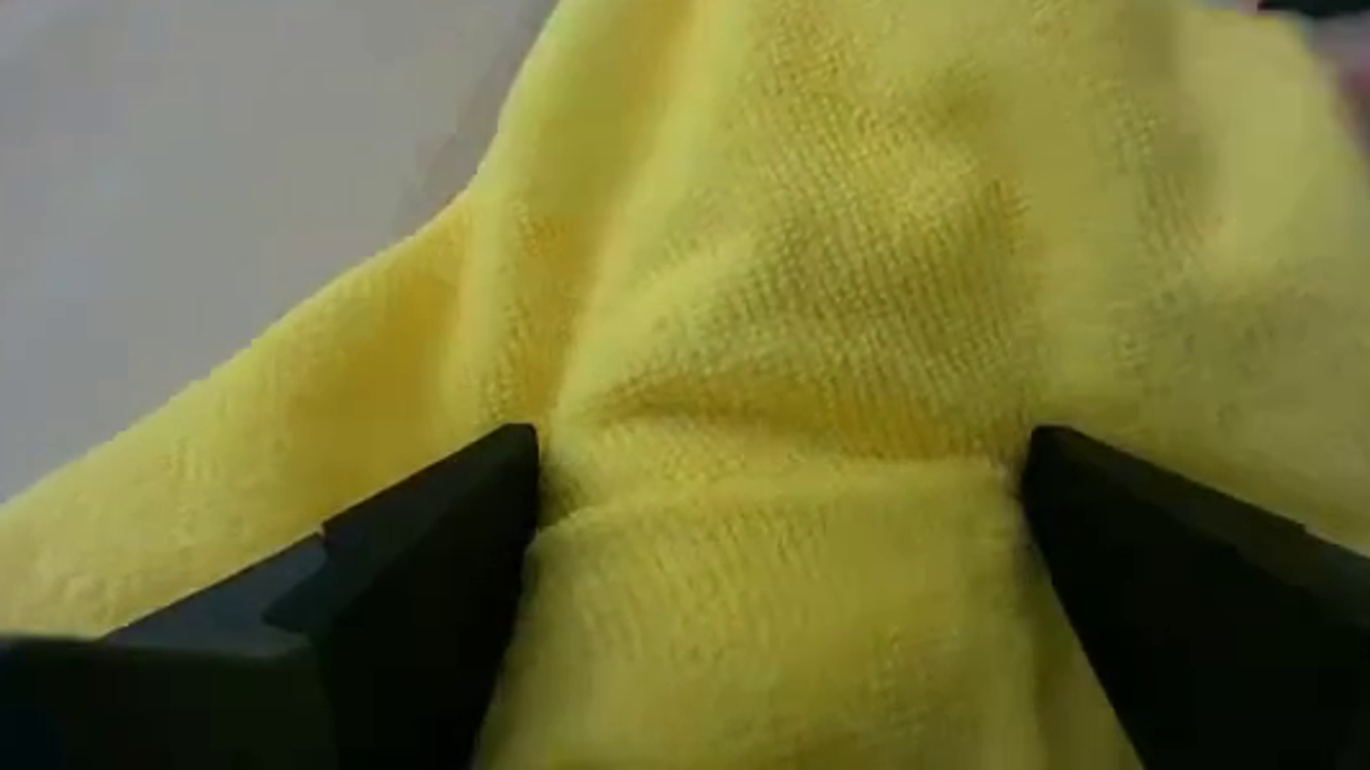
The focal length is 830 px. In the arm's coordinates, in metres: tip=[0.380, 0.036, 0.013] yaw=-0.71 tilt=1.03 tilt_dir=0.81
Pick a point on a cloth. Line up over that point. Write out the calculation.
Cloth: pixel (765, 499)
Going straight down, the gripper lands at: (787, 463)
Offset right in the image ≈ -0.005 m
Offset up in the image ≈ -0.011 m
Image right, in the arm's axes = (cos(yaw), sin(yaw)) = (cos(-0.71), sin(-0.71)) = (0.758, -0.652)
Image up, in the arm's axes = (-sin(yaw), cos(yaw)) = (0.652, 0.758)
Move = offset right × image right + offset up × image up = -0.005 × (0.758, -0.652) + (-0.011) × (0.652, 0.758) = (-0.011, -0.005) m
New position = tip + move = (0.380, 0.036) + (-0.011, -0.005) = (0.369, 0.031) m
Distance to move = √((-0.011)² + (-0.005)²) = 0.012 m
Already lined up (within 0.02 m)? 0.012 < 0.02, so yes
